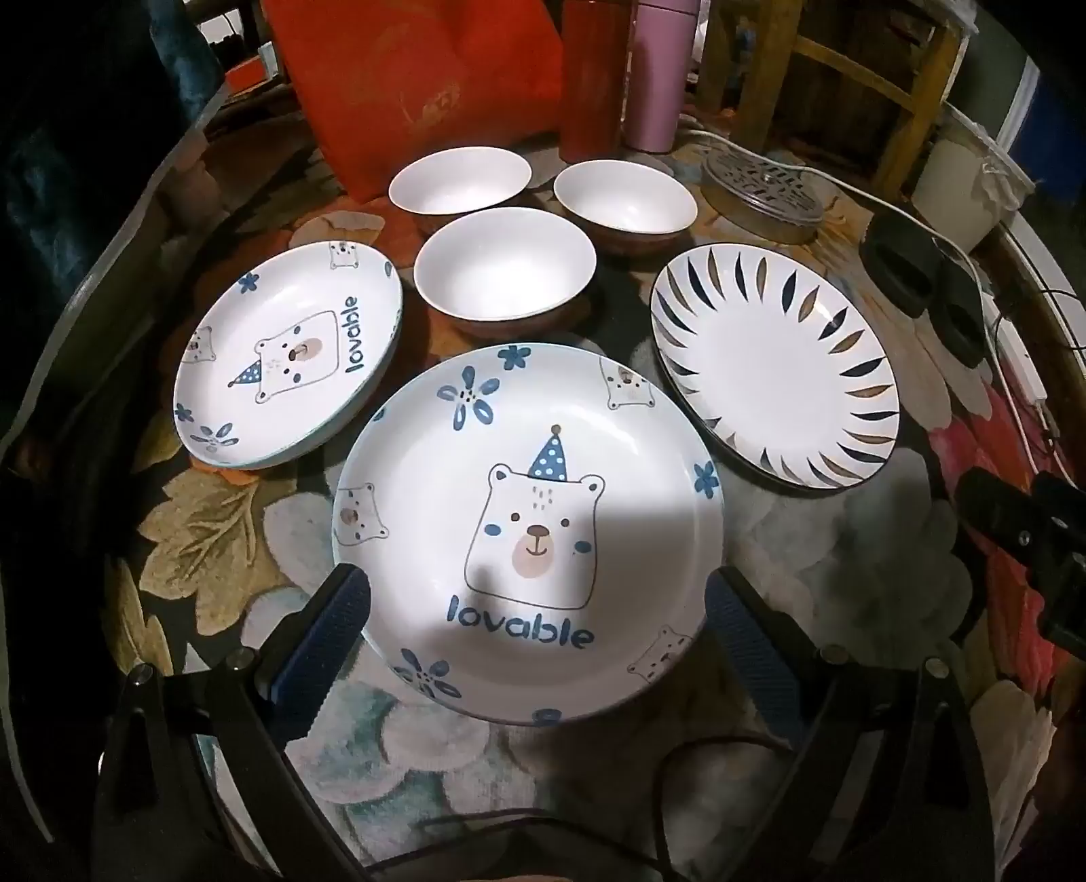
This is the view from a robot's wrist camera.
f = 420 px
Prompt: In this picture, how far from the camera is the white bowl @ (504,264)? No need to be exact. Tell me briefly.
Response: It's 10 inches away.

